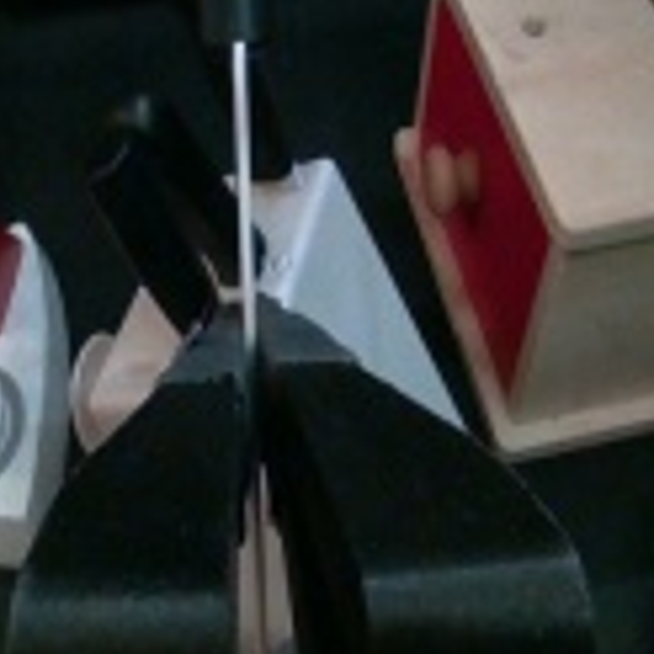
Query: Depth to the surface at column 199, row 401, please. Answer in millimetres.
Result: 106 millimetres
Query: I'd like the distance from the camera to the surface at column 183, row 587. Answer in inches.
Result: 3.0 inches
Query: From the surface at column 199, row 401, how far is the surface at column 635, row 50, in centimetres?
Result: 27.4 centimetres
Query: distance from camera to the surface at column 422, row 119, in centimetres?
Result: 42.2 centimetres
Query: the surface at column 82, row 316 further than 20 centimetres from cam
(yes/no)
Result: yes
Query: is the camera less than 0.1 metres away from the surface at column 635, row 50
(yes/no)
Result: no
